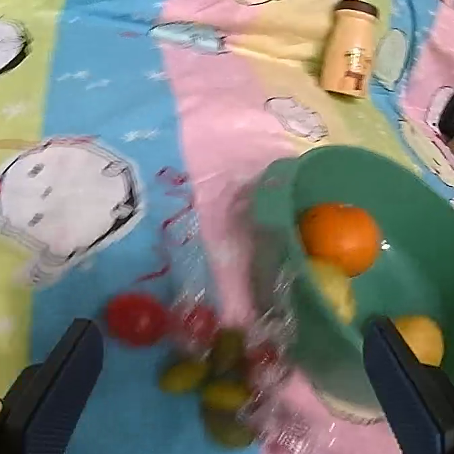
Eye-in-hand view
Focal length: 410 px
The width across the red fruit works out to 3.6 cm.
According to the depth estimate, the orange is 28.6 cm from the camera.
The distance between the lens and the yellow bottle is 52.2 cm.
